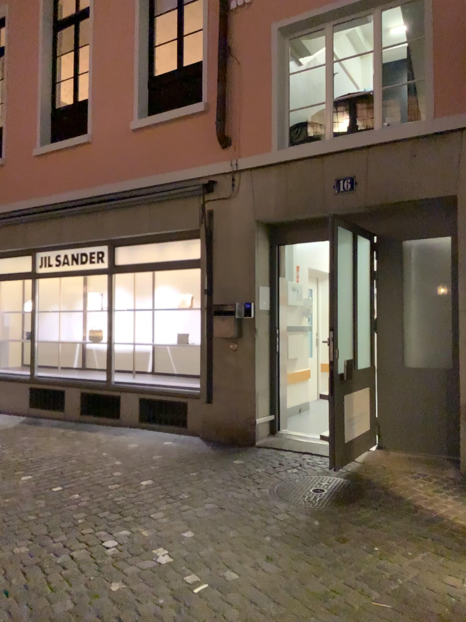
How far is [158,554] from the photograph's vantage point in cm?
300

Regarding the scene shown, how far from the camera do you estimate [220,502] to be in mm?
3783

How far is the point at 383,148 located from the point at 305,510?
329cm

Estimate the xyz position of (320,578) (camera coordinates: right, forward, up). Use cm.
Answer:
(46, 269, -142)

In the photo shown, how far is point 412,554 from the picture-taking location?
293 centimetres

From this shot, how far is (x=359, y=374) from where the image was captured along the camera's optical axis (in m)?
4.58

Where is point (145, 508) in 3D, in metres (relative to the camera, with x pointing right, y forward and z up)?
(-0.62, 3.71, -1.46)

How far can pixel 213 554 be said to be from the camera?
9.83ft

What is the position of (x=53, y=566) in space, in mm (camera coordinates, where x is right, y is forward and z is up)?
(-995, 2887, -1457)

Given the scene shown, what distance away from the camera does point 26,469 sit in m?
4.71

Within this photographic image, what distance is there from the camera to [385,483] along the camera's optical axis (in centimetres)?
416

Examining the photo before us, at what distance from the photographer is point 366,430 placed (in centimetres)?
484

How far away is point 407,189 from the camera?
15.4 feet

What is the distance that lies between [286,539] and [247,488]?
948 mm

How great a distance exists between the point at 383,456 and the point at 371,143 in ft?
9.77
